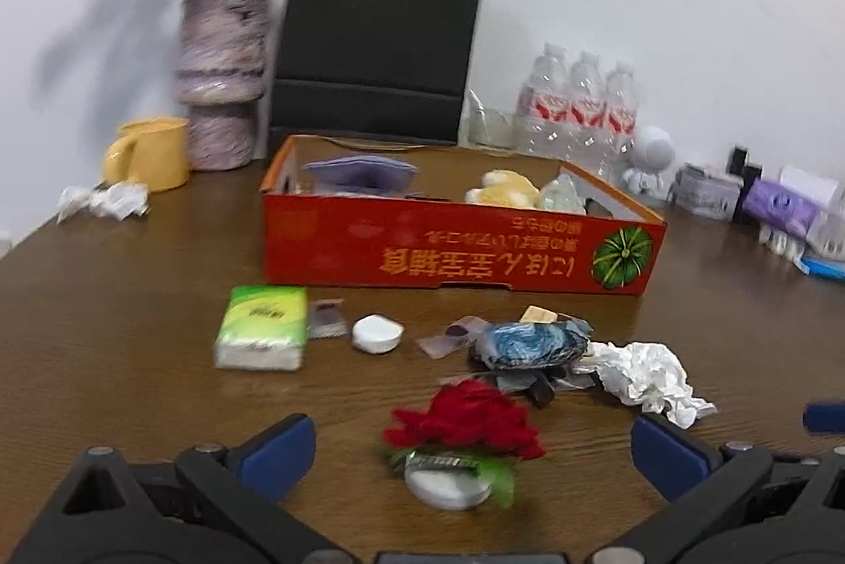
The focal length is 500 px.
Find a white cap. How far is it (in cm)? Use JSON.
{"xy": [376, 333], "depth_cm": 29.0}
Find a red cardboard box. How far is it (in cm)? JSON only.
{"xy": [451, 256], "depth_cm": 36.6}
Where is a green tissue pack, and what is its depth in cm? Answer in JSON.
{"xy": [263, 327], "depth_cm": 25.9}
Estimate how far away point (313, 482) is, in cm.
19.8
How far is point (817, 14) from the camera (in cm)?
74.2
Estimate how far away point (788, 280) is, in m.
0.572
